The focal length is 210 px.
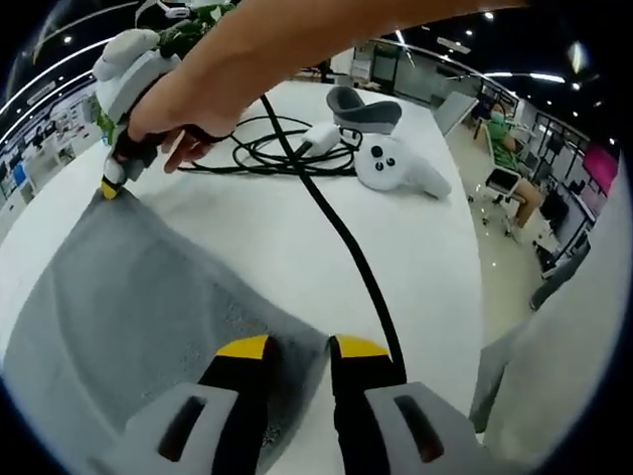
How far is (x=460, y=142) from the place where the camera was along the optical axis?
330.8 centimetres

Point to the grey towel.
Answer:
[136, 298]

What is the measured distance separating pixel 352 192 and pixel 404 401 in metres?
0.219

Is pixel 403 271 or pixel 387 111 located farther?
pixel 387 111

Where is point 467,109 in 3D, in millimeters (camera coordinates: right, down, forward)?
(525, -443, 494)

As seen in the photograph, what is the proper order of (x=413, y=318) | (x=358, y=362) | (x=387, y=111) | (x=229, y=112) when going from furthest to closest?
(x=387, y=111), (x=413, y=318), (x=229, y=112), (x=358, y=362)

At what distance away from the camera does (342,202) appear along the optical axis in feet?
0.749

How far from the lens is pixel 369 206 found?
228 mm

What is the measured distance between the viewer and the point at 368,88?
5.007 m

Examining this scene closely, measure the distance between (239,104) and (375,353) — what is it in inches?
6.17

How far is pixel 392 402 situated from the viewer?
5.2cm

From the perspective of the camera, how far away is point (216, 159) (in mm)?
280

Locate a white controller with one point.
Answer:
(399, 167)

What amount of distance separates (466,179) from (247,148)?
284.7cm

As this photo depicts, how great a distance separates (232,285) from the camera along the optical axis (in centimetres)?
13.8

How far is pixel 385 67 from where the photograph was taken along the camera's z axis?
445.8cm

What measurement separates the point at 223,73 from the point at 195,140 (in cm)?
11.8

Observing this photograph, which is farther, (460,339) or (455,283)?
(455,283)

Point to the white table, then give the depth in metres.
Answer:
(418, 256), 0.185 metres

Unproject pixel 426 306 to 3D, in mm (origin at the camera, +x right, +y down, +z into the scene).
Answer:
(89, 55, 149)

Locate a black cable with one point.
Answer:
(345, 234)
